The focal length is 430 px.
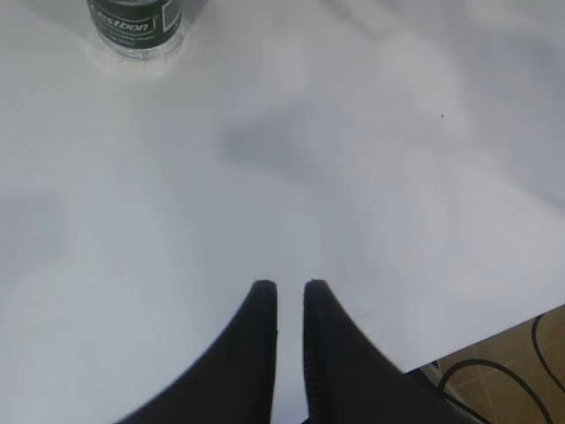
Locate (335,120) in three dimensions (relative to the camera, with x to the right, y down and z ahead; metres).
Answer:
(0.042, -0.062, 0.347)

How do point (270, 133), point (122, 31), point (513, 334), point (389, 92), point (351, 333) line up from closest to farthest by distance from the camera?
point (351, 333)
point (122, 31)
point (270, 133)
point (389, 92)
point (513, 334)

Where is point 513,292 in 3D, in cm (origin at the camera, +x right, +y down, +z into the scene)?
(19.2, 7.9, 36.4)

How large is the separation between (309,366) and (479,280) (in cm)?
29.9

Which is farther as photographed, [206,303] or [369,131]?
[369,131]

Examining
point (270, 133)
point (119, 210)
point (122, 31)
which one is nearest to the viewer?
point (122, 31)

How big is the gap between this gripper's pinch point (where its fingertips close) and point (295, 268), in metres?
0.20

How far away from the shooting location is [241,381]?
7.2cm

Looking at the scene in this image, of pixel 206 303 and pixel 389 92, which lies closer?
pixel 206 303

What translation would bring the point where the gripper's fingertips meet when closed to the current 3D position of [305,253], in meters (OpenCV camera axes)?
(0.015, 0.010, 0.207)

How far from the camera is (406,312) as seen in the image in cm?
34.1

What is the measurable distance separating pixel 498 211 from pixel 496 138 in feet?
0.21

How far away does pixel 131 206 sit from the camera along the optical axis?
30.4 centimetres

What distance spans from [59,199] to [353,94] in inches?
9.12

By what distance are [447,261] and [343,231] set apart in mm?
91

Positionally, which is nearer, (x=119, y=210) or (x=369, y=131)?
(x=119, y=210)

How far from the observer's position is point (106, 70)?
312 millimetres

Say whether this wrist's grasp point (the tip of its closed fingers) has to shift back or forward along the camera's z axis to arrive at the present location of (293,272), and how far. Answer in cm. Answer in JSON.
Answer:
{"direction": "forward", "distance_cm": 20.3}

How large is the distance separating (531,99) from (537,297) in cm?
17.3

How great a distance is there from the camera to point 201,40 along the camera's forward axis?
33.1cm

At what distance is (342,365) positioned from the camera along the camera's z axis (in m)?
0.08

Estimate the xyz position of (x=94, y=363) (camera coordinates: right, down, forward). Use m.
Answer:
(-0.123, 0.108, 0.287)

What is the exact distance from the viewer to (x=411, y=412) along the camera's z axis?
0.06m

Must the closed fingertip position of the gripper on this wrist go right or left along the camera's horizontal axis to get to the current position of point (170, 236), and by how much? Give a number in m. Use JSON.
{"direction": "left", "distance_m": 0.081}

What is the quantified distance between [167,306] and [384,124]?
21.9cm

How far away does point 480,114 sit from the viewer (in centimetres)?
37.8

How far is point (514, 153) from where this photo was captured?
0.38 metres
